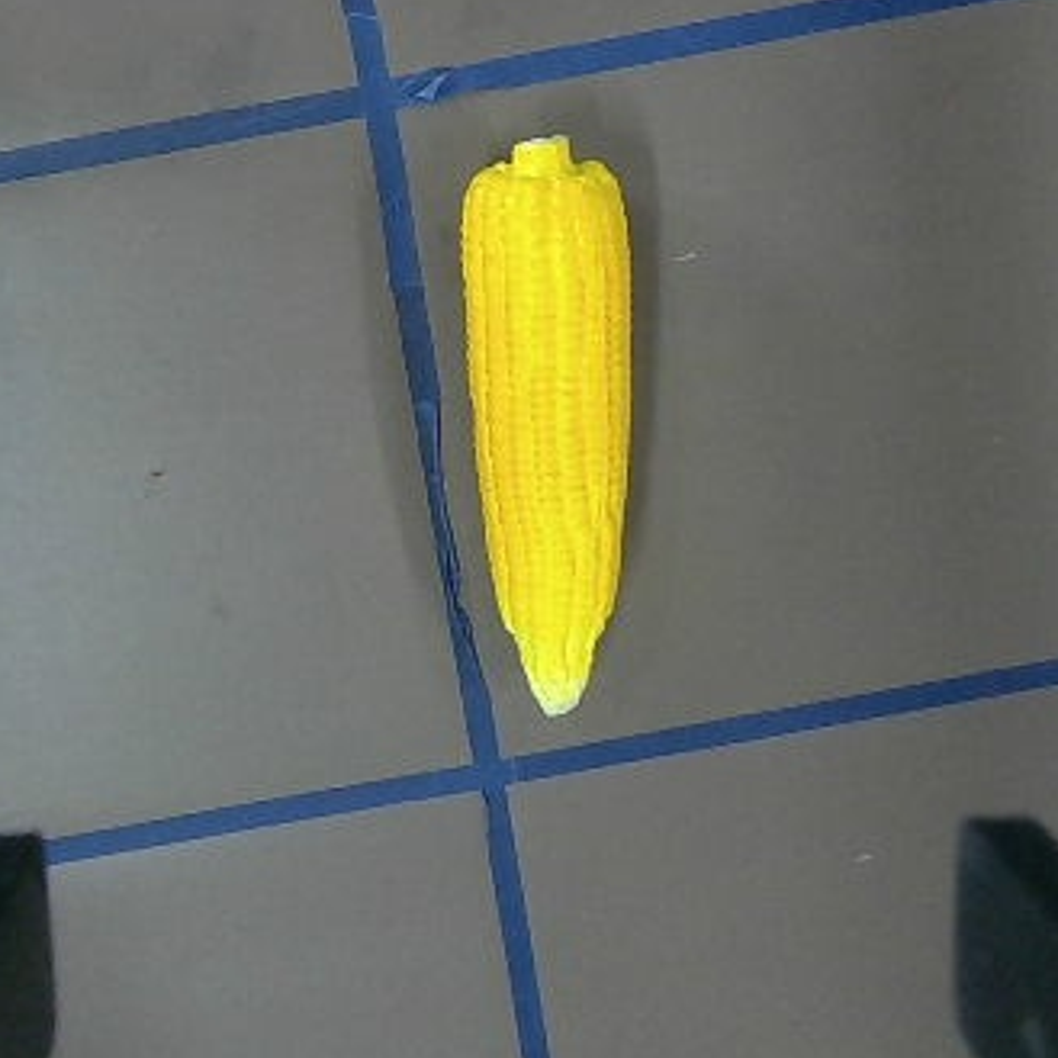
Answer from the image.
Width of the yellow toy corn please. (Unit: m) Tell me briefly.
Just about 0.047 m.
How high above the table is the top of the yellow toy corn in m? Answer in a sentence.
It reaches 0.045 m.
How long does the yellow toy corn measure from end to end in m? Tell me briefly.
Somewhere around 0.188 m.
